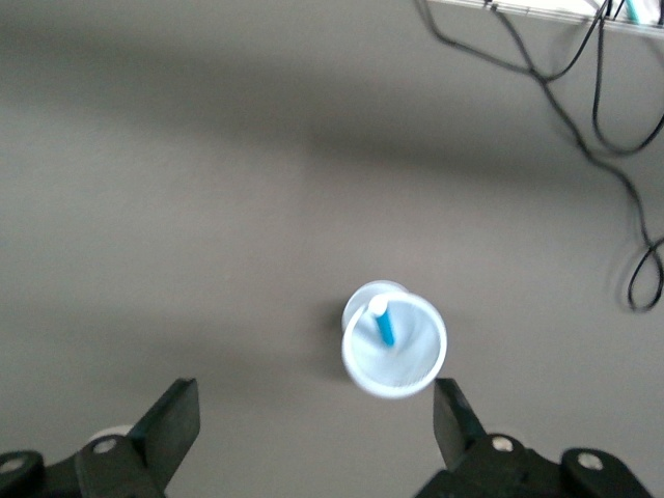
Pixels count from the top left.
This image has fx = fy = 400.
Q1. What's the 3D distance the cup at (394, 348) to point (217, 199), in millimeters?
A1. 252 millimeters or so.

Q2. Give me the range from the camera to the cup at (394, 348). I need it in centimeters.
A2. About 43.3 centimeters from the camera.

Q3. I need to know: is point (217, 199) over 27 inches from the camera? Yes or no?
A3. No

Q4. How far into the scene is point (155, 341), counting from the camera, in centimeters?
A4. About 44.0 centimeters from the camera.

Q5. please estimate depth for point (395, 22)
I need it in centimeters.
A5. I'd say 44.6 centimeters.

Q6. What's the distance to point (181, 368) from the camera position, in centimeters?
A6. About 44.1 centimeters.

